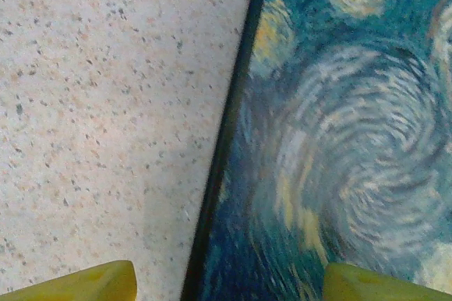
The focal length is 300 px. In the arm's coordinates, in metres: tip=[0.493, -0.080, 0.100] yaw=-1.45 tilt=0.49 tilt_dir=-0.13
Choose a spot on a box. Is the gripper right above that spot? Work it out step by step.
Box: at (349, 152)
Where the gripper would land: (211, 226)
Gap right in the picture ~ 0.080 m
Gap up in the picture ~ 0.043 m
Picture right, in the arm's axes = (cos(yaw), sin(yaw)) = (cos(-1.45), sin(-1.45)) = (0.121, -0.993)
Picture up, in the arm's axes = (-sin(yaw), cos(yaw)) = (0.993, 0.121)
Move = gap right * picture right + gap up * picture up = 0.080 * (0.121, -0.993) + 0.043 * (0.993, 0.121) = (0.052, -0.074) m
Goal = tip + move = (0.493, -0.080) + (0.052, -0.074) = (0.545, -0.154) m
Distance to move = sqrt(0.052**2 + (-0.074)**2) = 0.090 m
Lined up (within 0.02 m)? 0.090 >= 0.02, so no
